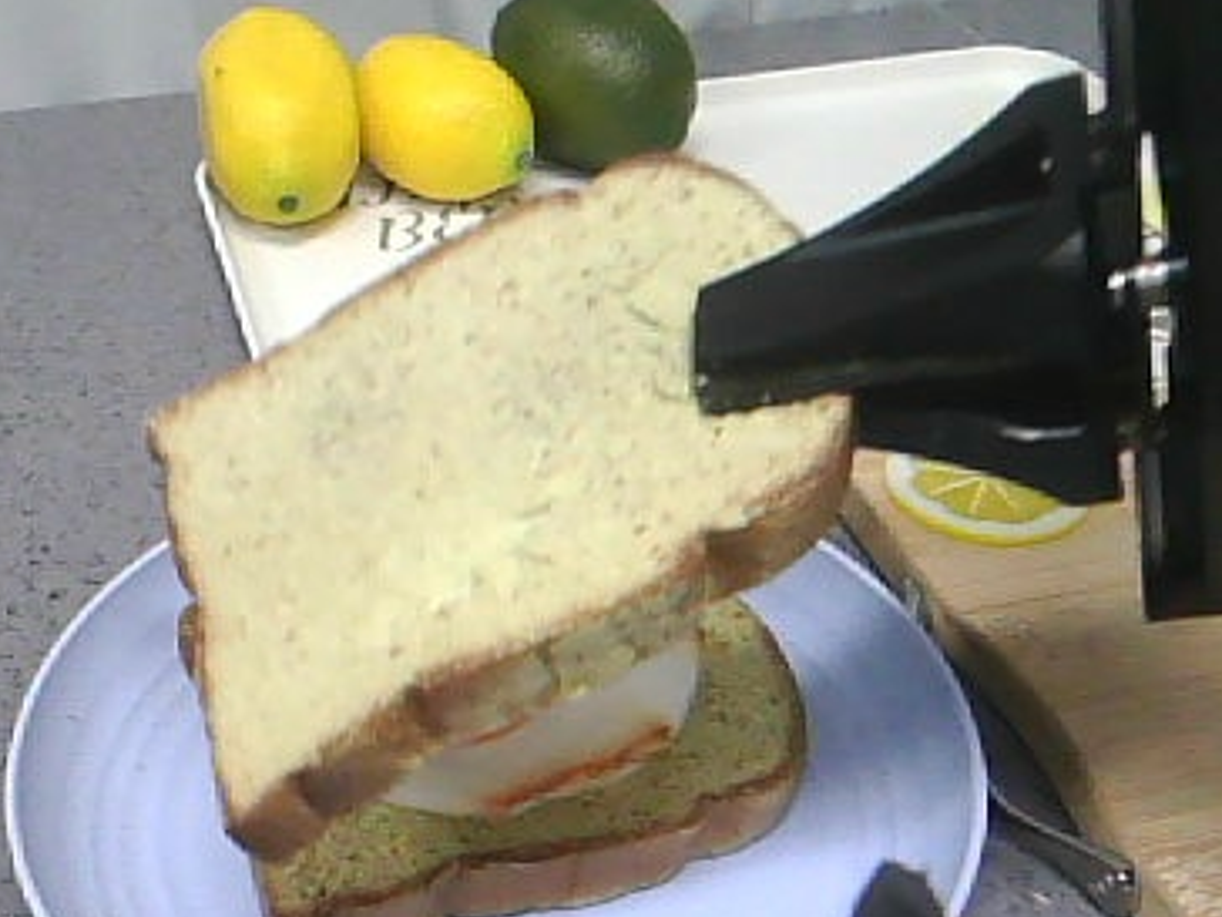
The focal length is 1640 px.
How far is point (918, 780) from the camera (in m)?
0.389
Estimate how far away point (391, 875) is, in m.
0.363
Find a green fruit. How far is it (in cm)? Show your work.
Location: (602, 62)
Edge pixels: (531, 99), (678, 33)
Size in the image = sqrt((678 - 531)^2 + (99 - 33)^2) = 161 px
Actual size: about 6.0 cm
Depth = focal length * actual size / size in the image = 1640 * 6.0 / 161 = 61.1 cm
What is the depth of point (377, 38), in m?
0.748
